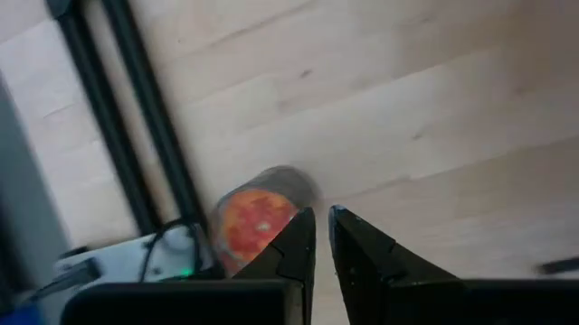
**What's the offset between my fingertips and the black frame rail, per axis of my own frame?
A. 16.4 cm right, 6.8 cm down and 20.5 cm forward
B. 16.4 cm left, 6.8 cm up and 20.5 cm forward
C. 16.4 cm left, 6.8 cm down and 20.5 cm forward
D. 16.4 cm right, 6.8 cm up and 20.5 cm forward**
B.

